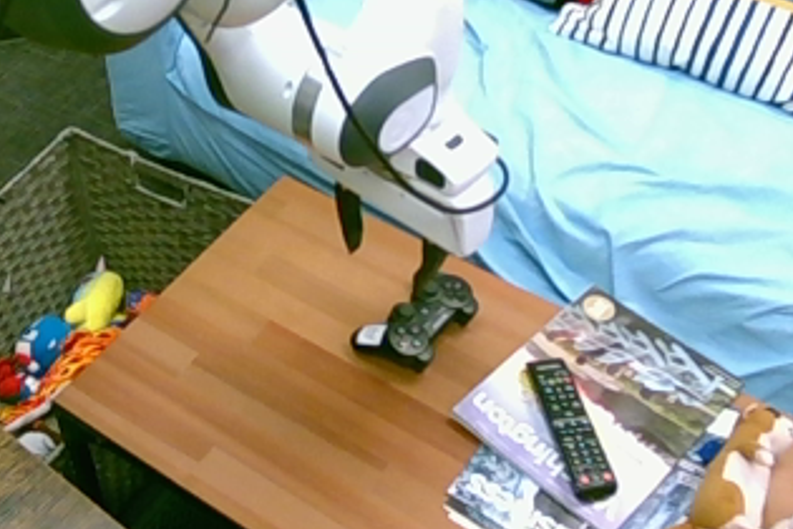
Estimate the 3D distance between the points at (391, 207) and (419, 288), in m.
0.098
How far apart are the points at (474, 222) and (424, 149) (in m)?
0.082
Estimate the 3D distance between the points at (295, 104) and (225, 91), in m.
0.074
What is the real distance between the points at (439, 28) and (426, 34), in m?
0.014
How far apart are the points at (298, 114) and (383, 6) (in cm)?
10.4
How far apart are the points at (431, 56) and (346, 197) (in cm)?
24.7
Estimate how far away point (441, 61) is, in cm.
79.0
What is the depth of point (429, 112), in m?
0.784
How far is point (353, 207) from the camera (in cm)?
98.9
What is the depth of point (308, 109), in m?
0.748
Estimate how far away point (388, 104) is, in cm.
73.2
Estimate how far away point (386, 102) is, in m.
0.731
